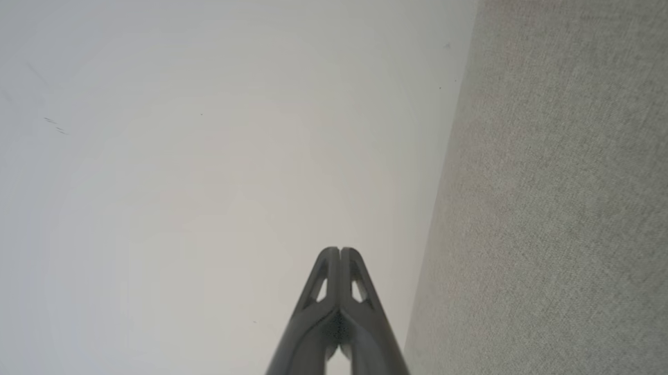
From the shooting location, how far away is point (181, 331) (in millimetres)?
568

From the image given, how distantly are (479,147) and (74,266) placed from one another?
604 millimetres

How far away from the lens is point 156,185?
1.589 feet

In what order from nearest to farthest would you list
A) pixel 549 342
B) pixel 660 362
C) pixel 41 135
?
pixel 660 362, pixel 549 342, pixel 41 135

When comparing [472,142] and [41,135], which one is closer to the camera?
[472,142]

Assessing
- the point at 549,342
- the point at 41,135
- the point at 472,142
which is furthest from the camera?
the point at 41,135

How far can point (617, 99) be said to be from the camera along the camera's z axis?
5.70 inches

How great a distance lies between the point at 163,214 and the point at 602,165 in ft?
1.673

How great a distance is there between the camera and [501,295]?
23.4 cm

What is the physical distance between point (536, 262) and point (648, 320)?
71 mm

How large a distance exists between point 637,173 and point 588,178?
0.086 ft

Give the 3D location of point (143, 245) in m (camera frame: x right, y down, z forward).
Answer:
(-0.288, 0.088, 0.508)

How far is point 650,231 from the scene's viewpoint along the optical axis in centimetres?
12.8

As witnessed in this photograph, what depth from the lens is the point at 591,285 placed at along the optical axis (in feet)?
0.512

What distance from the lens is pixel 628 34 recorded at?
140 mm

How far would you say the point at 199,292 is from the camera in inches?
21.71

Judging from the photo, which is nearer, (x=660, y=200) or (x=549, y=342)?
(x=660, y=200)

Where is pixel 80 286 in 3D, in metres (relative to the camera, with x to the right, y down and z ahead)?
(-0.408, 0.159, 0.531)

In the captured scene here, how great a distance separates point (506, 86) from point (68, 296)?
68.1 cm

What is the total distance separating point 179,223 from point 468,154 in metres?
0.416

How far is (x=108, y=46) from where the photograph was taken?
0.450m

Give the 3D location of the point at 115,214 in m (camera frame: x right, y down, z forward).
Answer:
(-0.320, 0.041, 0.491)

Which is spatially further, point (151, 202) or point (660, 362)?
point (151, 202)
